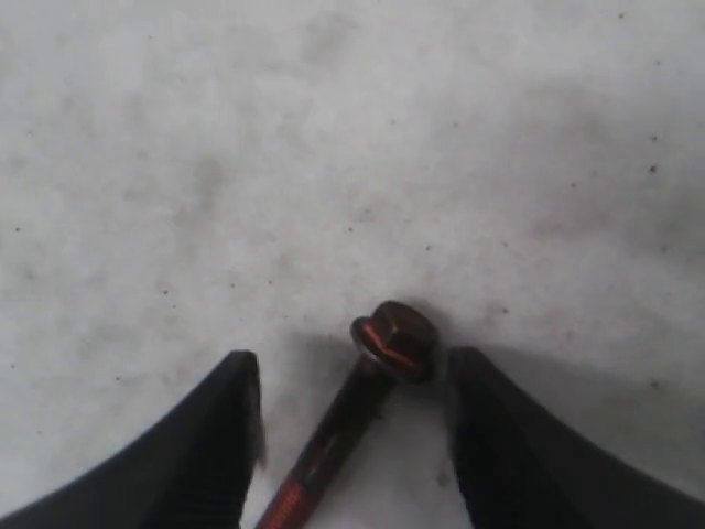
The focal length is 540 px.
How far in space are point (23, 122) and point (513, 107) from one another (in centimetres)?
13.2

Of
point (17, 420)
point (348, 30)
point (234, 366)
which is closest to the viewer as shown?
point (234, 366)

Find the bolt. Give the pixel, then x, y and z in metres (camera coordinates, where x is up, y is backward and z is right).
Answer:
[369, 413], at (-0.040, -0.126, 0.004)

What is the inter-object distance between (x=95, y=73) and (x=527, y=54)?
0.110 meters

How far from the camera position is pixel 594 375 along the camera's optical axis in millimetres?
117

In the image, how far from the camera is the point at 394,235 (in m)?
0.126

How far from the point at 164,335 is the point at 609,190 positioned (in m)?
0.114

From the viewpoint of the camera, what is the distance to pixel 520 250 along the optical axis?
0.120 metres

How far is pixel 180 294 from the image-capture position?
5.58 inches

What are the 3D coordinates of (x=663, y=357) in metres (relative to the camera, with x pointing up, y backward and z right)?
(-0.024, -0.113, 0.065)

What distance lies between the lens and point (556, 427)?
8.5cm

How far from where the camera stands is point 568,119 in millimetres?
116

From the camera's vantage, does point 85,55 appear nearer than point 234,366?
No

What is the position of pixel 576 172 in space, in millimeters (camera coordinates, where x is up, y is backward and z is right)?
(15, -116, 48)

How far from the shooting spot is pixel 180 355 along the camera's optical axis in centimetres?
14.3

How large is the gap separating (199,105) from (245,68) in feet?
0.049

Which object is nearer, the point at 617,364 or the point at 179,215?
the point at 617,364

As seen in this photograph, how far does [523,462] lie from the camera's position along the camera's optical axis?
76 mm
